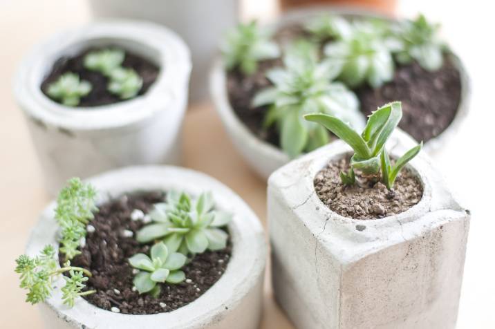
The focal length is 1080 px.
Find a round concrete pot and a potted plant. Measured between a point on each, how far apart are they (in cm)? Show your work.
Round concrete pot: pixel (274, 153), depth ≈ 70.7 cm
Potted plant: pixel (355, 73), depth ≈ 74.6 cm
Offset across the image ≈ 8.0 cm
Depth offset = 74.6 - 70.7 = 3.9 cm
Distance = sqrt(offset across the image^2 + depth offset^2) = sqrt(8.0^2 + 3.9^2) = 8.9 cm
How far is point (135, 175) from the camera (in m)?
0.69
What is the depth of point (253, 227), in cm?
65.7
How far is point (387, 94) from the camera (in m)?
0.75
